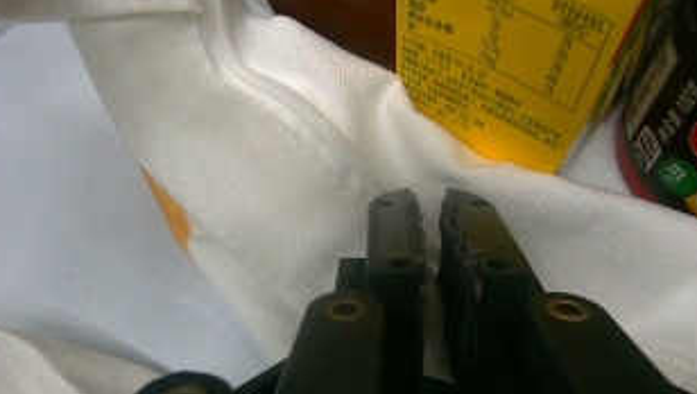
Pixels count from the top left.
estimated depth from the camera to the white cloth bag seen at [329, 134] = 11 cm
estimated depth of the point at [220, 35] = 11 cm
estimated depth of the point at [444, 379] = 9 cm
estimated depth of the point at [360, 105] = 11 cm
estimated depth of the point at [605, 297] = 9 cm
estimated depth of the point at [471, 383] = 7 cm
